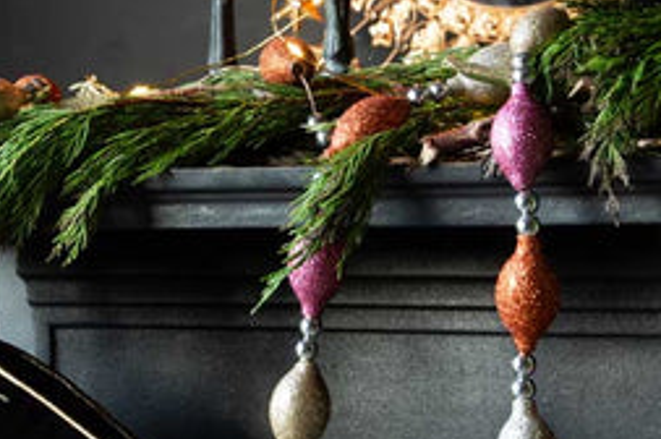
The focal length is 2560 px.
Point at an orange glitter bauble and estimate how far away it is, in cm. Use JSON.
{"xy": [526, 293], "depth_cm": 156.2}
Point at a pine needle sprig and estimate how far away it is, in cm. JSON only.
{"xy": [354, 189], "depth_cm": 157.3}
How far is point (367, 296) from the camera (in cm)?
173.6
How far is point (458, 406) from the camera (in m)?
1.731
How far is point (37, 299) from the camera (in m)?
1.856
